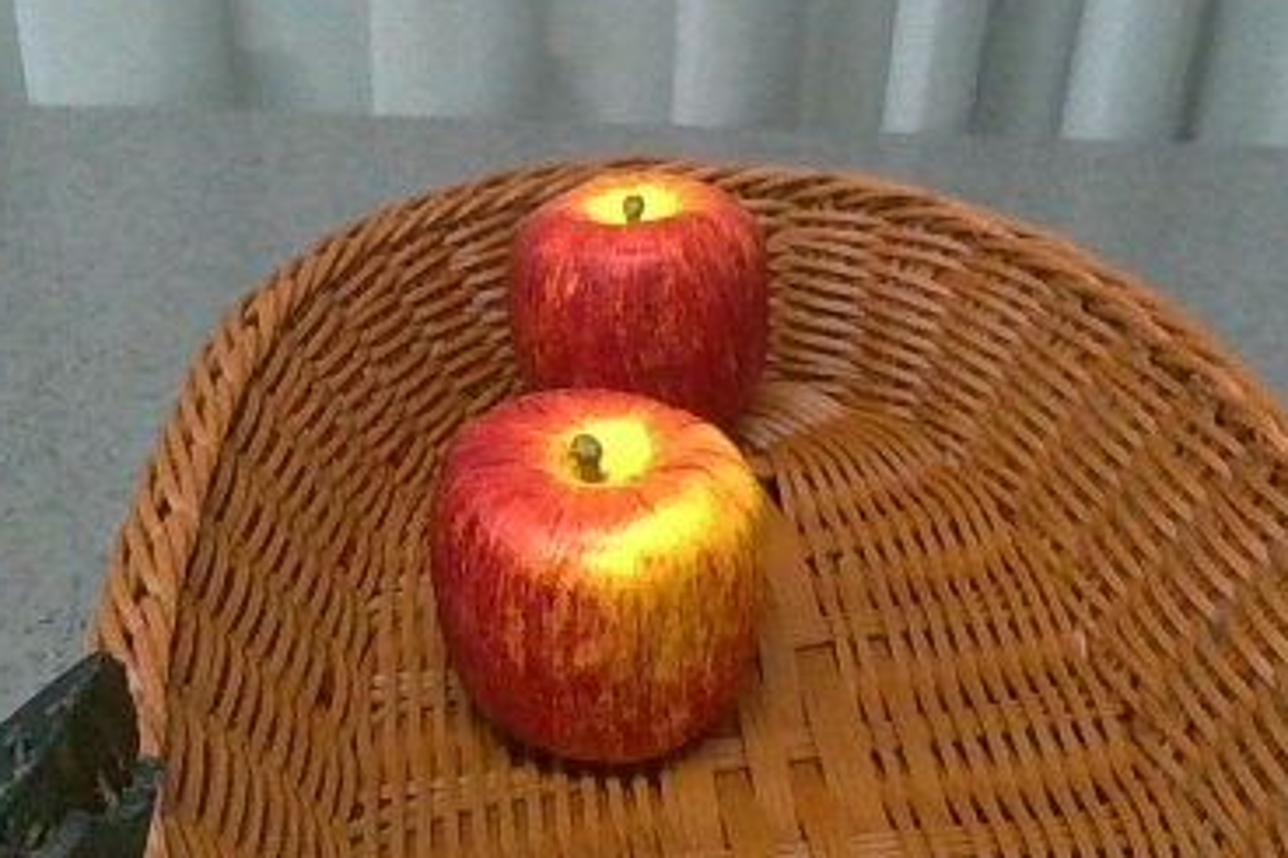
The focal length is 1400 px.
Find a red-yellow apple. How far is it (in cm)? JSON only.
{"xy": [596, 513], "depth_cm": 25.9}
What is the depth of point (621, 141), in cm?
63.6
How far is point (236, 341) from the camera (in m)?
0.328
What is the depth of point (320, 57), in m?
0.686
